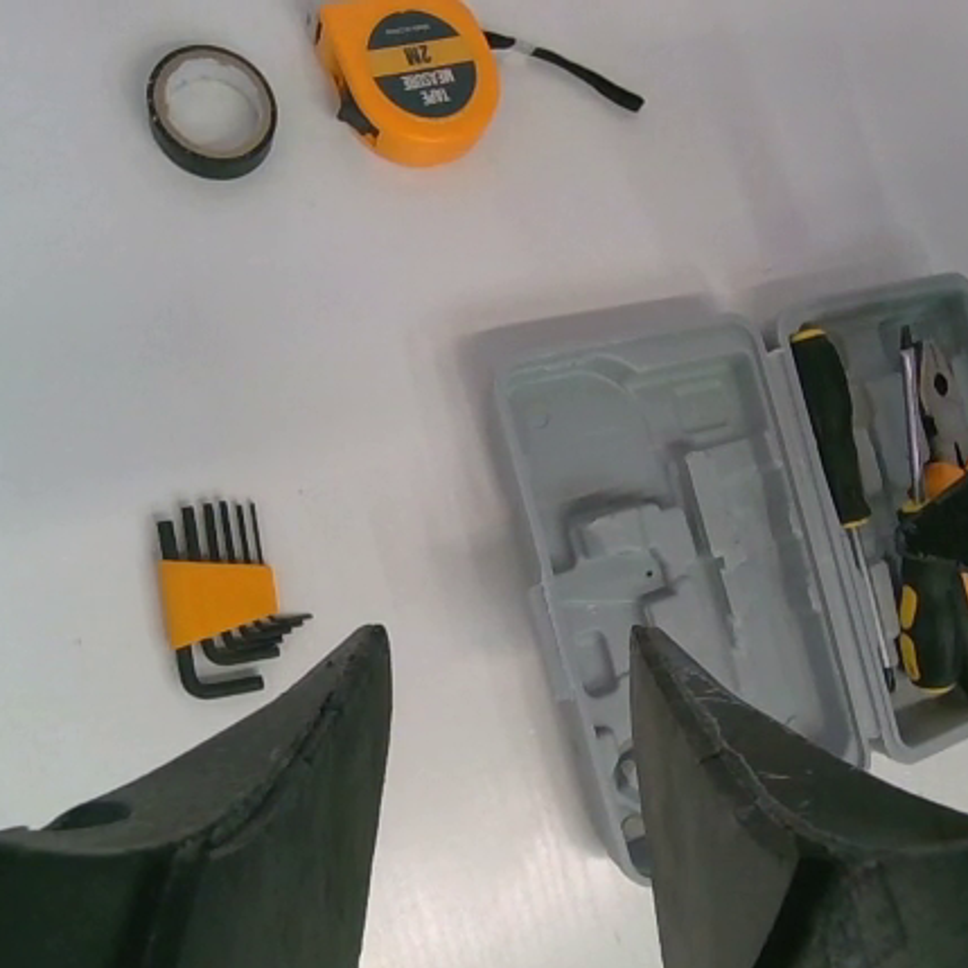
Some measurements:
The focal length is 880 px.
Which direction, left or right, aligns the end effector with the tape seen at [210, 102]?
Left!
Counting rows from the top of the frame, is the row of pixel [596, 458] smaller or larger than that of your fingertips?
The row number is smaller for pixel [596, 458].
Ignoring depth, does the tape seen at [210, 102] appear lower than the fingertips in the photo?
No.
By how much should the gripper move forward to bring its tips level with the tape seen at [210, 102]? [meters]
Roughly 0.231m ahead of the tips.
